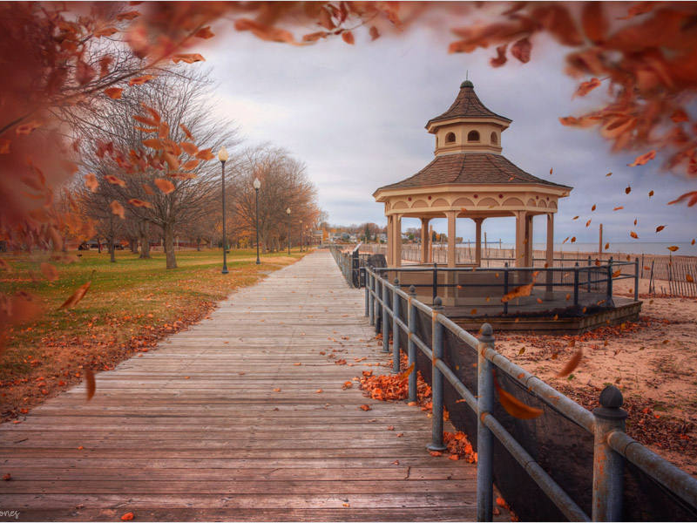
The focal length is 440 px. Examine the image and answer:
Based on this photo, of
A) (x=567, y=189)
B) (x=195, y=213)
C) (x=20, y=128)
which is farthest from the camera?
(x=195, y=213)

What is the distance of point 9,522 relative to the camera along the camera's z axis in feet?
8.77

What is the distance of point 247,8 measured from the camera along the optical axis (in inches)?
46.6

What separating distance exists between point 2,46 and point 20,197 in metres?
0.49

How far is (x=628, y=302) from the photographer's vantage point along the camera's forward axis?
1522 cm

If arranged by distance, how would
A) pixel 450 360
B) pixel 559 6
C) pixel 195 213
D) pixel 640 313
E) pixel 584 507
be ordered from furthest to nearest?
pixel 195 213 > pixel 640 313 > pixel 450 360 > pixel 584 507 > pixel 559 6

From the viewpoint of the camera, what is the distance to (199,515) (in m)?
2.77

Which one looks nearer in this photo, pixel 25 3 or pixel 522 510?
pixel 25 3

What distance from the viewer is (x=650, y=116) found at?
4.24 feet

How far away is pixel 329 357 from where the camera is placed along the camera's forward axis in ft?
22.0

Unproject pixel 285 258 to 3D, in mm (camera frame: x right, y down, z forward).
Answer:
(-5660, -266, 38971)

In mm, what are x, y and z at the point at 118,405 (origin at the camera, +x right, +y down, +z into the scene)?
(-2474, 1547, 4630)

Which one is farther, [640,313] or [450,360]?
[640,313]

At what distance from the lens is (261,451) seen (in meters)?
3.65

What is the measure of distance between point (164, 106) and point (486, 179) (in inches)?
505

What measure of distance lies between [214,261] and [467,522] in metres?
34.8

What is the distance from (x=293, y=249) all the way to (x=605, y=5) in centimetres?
7168

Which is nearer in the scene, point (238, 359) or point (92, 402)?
point (92, 402)

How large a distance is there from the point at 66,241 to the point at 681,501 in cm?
269

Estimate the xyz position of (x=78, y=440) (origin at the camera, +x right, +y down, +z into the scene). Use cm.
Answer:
(-238, 158, 379)

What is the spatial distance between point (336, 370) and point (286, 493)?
3064 millimetres

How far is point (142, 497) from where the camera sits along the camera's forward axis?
116 inches

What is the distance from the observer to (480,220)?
19.9 meters
